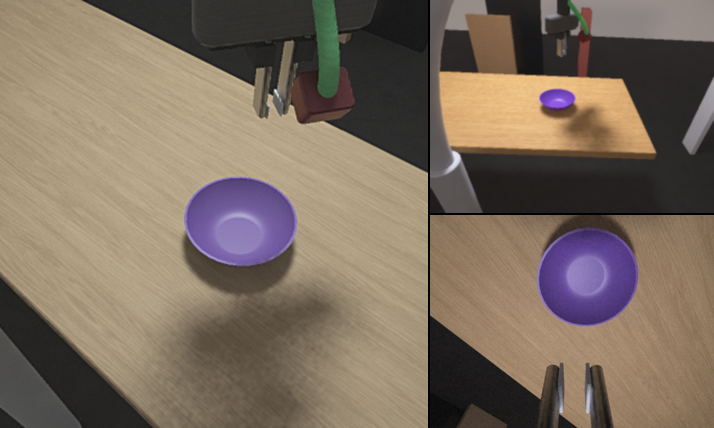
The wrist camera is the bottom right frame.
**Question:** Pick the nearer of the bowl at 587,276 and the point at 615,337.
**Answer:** The bowl at 587,276

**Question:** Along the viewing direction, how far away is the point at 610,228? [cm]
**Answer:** 24.8 cm

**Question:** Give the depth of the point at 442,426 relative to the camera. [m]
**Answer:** 1.719 m

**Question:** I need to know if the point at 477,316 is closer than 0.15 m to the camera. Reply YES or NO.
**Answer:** NO

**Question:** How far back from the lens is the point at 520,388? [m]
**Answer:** 1.740 m

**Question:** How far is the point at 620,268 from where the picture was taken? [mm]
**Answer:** 260 mm

